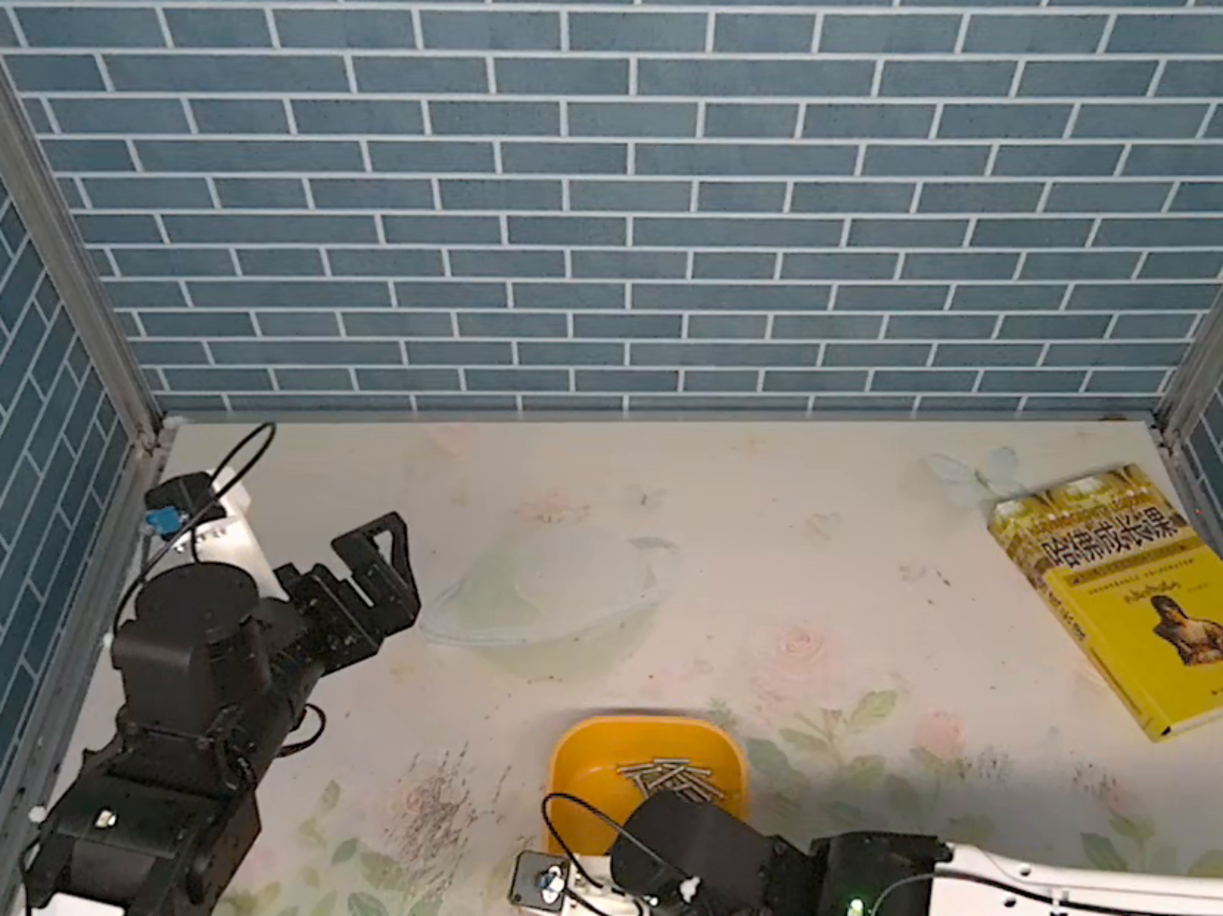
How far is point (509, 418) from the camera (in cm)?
127.5
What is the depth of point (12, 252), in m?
1.016
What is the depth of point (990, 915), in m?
0.509
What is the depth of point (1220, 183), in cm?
104.1
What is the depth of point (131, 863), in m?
0.491
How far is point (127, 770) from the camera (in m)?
0.542
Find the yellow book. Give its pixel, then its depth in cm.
(1183, 644), 100.6 cm
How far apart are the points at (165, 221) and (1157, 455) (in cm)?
108.7
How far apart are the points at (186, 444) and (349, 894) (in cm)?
57.7
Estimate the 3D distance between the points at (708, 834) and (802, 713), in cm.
46.6
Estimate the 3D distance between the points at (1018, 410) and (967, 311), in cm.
18.0
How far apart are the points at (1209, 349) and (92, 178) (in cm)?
116.3
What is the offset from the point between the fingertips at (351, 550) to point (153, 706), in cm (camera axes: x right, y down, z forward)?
-4.0, 6.7, -21.6
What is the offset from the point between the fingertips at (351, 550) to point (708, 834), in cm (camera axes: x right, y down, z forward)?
22.6, 13.9, -18.0
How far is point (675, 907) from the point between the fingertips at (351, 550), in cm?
32.5
